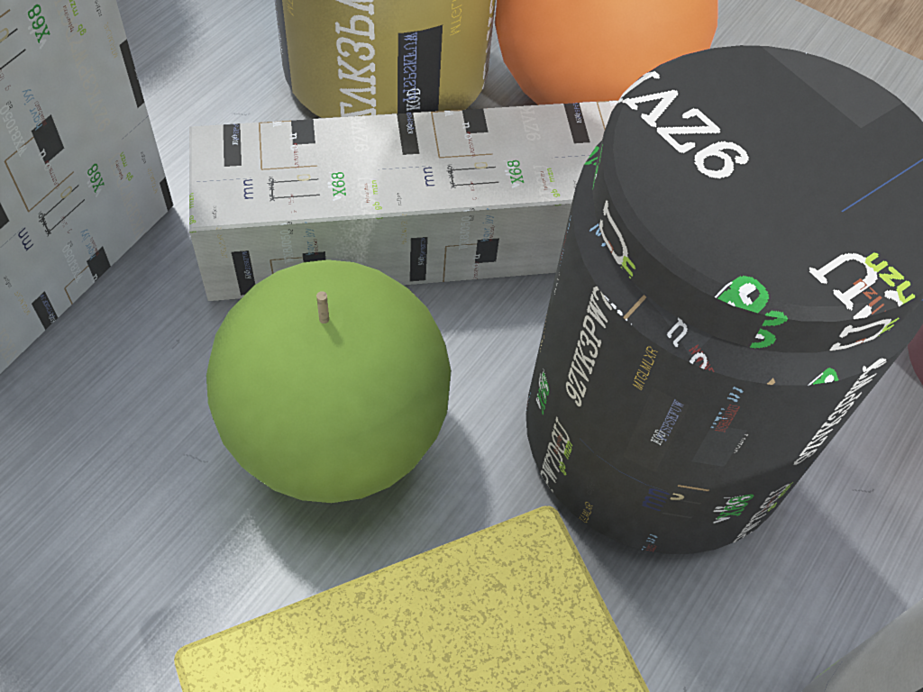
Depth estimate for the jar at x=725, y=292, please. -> 18.9 cm
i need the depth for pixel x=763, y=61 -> 22.1 cm
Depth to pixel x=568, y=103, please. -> 34.2 cm
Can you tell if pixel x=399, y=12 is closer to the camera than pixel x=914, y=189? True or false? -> False
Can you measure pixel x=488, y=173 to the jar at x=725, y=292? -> 13.4 cm
